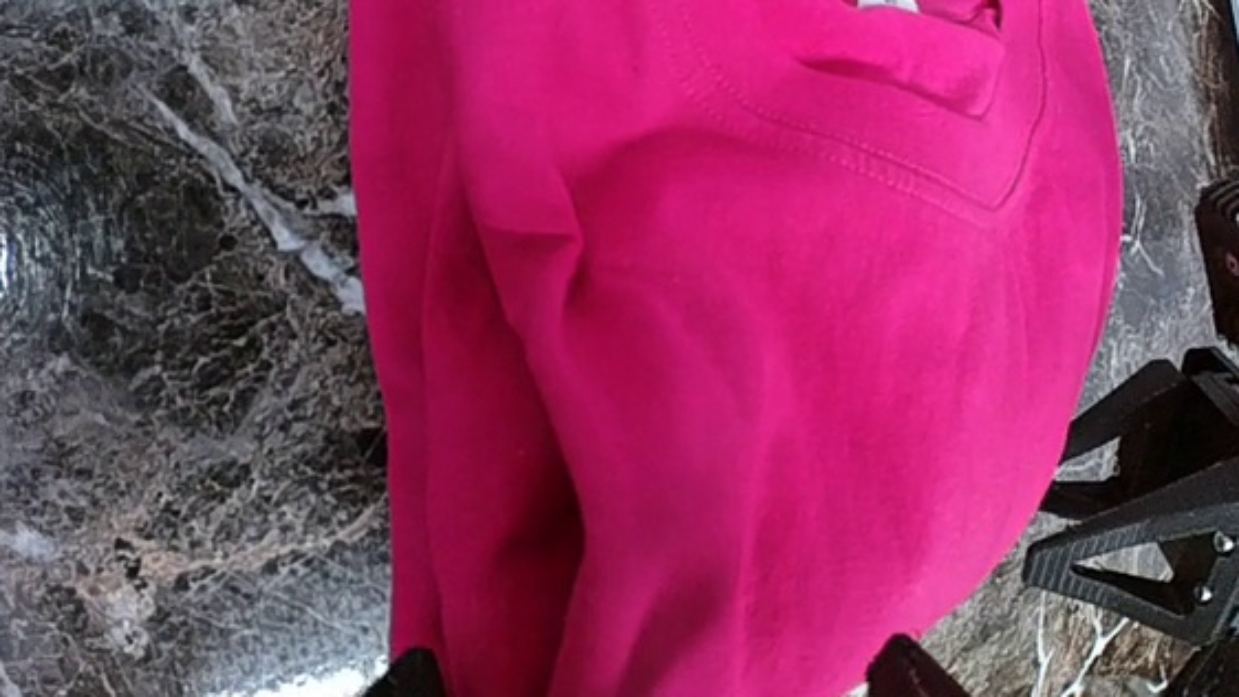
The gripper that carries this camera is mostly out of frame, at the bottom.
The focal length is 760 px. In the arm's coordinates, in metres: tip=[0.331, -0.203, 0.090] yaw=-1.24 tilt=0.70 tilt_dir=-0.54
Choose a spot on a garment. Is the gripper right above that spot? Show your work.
Garment: at (741, 254)
Going straight down, the gripper lands at: (620, 652)
Offset right in the picture ≈ 0.033 m
Offset up in the picture ≈ 0.059 m
Picture right, in the arm's axes = (cos(yaw), sin(yaw)) = (cos(-1.24), sin(-1.24)) = (0.325, -0.946)
Picture up, in the arm's axes = (-sin(yaw), cos(yaw)) = (0.946, 0.325)
Move = offset right · picture right + offset up · picture up = 0.033 · (0.325, -0.946) + 0.059 · (0.946, 0.325) = (0.067, -0.012) m
New position = tip + move = (0.331, -0.203) + (0.067, -0.012) = (0.398, -0.215) m
Distance to move = √(0.067² + (-0.012)²) = 0.068 m
Lined up (within 0.02 m)? 0.068 ≥ 0.02, so no
